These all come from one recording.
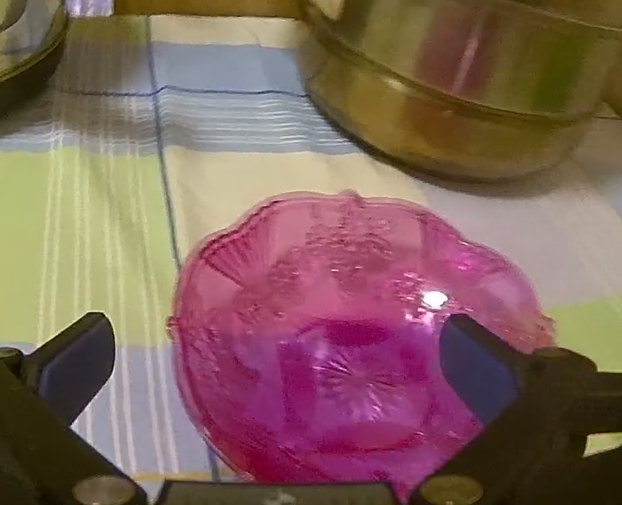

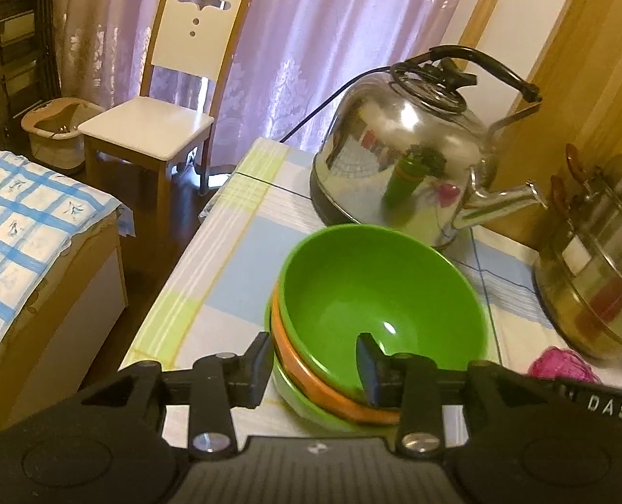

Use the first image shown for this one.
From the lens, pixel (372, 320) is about 0.300 meters away.
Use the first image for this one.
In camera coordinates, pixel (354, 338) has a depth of 0.296 meters.
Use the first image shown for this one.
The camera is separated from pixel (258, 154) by 0.396 meters.
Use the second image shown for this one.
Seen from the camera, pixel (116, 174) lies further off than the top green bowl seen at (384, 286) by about 1.100 meters.
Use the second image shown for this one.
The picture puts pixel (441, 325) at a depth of 0.249 meters.
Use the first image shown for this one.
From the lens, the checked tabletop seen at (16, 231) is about 0.306 meters away.
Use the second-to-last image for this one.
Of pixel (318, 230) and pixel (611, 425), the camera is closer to pixel (611, 425).
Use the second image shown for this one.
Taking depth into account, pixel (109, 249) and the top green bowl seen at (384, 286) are 0.789 meters apart.
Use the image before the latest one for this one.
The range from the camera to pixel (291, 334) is 0.289 meters.
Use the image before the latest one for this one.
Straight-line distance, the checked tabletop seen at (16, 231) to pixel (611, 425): 0.309 meters.
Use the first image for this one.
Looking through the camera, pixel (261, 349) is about 0.275 meters away.
